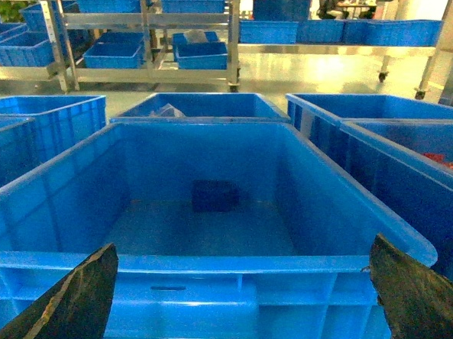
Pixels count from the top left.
how much further does the gripper need to advance to be level with the large blue bin at pixel x=260, y=282
Roughly is fine. about 5 centimeters
wrist camera vertical offset from the gripper's centerline to the large blue bin at pixel x=260, y=282
Roughly is fine. 7 centimeters down
From the tips of the fingers, how far forward along the approach axis is the deep blue bin at pixel x=384, y=158? Roughly is fine. about 30 centimeters
